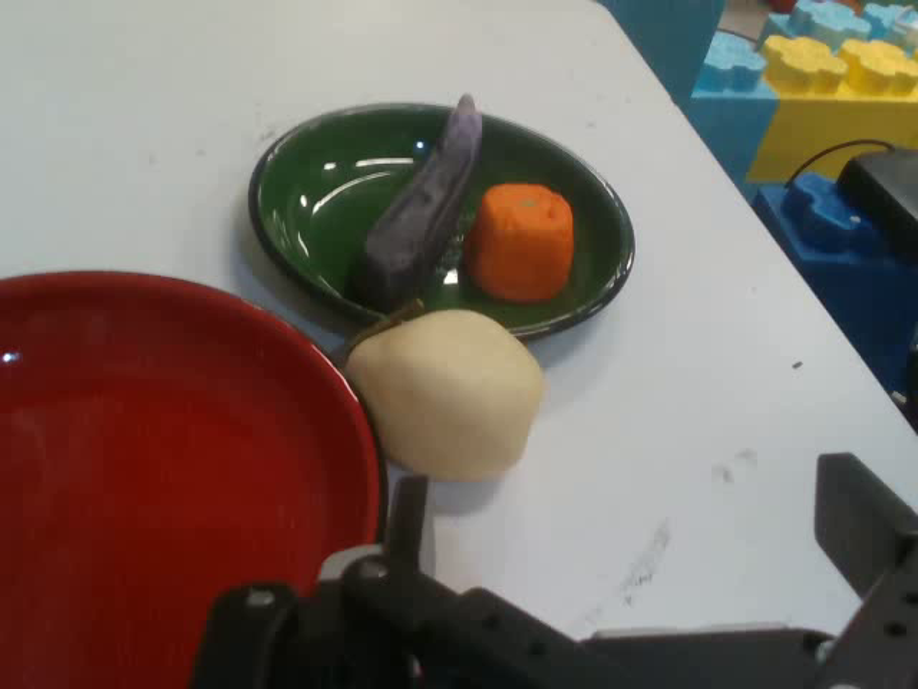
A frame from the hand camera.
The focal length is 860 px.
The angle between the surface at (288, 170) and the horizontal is 53 degrees.
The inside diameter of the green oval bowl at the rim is 212 millimetres.
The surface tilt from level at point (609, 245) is 59 degrees.
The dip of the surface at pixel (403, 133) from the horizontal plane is 53 degrees.
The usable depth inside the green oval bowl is 29 millimetres.
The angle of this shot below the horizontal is 44 degrees.
